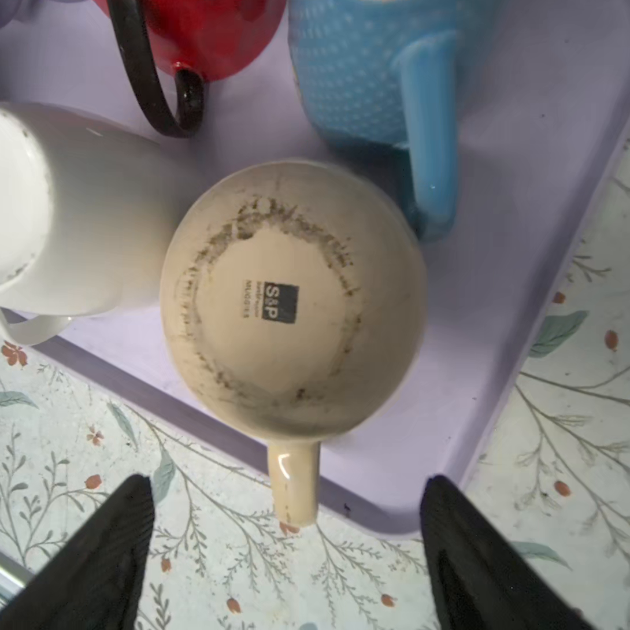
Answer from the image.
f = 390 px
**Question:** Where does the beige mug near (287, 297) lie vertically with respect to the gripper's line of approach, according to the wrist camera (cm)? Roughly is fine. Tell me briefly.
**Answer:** 3 cm up relative to the gripper axis.

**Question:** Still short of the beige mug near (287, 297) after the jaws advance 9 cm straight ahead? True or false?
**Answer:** false

